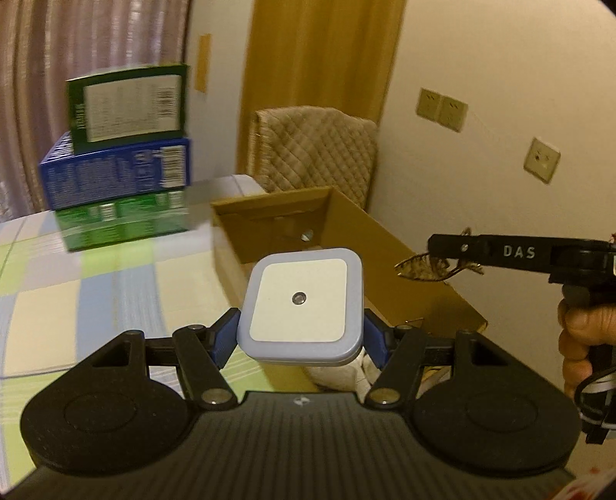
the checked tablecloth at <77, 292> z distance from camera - 36.0 cm
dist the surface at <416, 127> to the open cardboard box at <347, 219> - 54.8 cm
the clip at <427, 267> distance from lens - 23.1 cm
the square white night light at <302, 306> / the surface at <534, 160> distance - 73.2 cm
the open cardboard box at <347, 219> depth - 46.7 cm
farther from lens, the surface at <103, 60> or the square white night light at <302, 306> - The surface at <103, 60>
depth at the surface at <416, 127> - 80.1 cm
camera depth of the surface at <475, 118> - 62.7 cm
